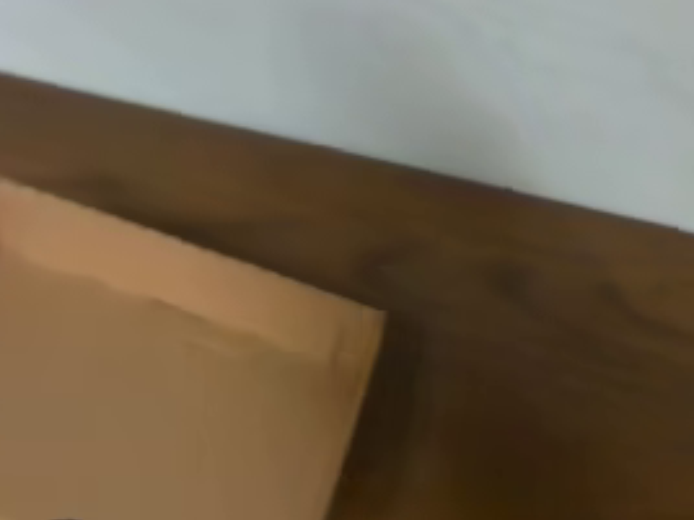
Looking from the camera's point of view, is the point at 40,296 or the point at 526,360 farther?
the point at 526,360

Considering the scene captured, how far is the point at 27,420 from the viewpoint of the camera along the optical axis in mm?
380

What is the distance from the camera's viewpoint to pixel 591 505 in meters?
0.482

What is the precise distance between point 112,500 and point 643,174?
0.404 meters

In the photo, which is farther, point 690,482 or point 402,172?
point 402,172

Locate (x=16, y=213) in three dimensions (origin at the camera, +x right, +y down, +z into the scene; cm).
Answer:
(-15.1, -2.2, 43.1)

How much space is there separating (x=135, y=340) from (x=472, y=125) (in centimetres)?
26.6

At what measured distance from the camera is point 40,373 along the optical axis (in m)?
0.399

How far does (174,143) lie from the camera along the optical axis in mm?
588

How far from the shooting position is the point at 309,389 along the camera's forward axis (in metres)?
0.420

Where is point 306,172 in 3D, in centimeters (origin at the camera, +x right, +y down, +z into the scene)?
(-2.4, -6.0, 59.2)

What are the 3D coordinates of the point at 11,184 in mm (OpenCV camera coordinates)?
(-151, -34, 423)

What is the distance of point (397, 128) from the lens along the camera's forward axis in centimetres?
58.0

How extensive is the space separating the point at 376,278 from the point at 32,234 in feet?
0.675

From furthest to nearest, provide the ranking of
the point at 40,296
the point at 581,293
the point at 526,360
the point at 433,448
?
the point at 581,293
the point at 526,360
the point at 433,448
the point at 40,296

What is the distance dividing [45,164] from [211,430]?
0.823 ft

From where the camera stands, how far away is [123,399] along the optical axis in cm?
39.6

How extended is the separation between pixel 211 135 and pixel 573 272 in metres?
0.266

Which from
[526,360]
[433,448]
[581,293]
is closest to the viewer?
[433,448]

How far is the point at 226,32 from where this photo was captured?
539 mm

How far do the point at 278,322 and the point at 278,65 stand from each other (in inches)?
7.76

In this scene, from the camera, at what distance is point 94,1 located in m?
0.537
